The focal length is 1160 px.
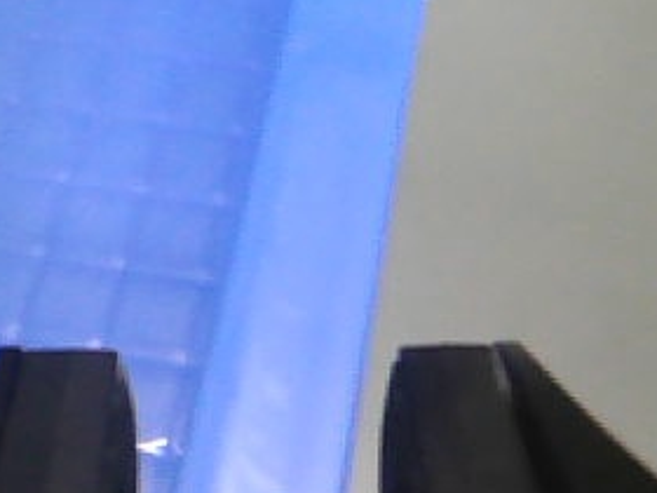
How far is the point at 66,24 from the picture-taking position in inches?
12.86

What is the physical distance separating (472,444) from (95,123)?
0.753 ft

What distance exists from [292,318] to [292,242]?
0.039ft

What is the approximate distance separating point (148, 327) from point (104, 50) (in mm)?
82

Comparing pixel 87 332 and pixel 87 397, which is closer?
pixel 87 397

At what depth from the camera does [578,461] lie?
9.2cm

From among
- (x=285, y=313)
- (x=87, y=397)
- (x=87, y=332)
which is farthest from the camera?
(x=87, y=332)

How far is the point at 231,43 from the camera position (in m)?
0.330

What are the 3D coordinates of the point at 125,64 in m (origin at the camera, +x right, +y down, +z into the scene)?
(-0.057, -0.051, 0.321)

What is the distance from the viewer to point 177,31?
1.079 feet

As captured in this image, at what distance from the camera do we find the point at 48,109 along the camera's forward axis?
31.0cm

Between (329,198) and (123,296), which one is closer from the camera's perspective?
(329,198)

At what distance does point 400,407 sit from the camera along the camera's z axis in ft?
0.362

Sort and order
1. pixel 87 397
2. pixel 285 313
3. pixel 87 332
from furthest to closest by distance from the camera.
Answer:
pixel 87 332, pixel 285 313, pixel 87 397

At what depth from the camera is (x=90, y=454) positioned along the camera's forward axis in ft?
0.314

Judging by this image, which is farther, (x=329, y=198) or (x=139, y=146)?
(x=139, y=146)

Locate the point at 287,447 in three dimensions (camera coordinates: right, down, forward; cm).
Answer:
(-0.5, 2.6, 15.4)

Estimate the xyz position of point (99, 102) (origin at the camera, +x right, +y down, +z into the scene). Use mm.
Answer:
(-63, -39, 313)

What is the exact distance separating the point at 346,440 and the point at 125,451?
0.054 m

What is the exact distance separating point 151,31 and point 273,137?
6.31 inches

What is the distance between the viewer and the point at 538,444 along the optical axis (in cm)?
9.7

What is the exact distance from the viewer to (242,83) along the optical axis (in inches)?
12.97

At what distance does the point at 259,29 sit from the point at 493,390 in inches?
9.78
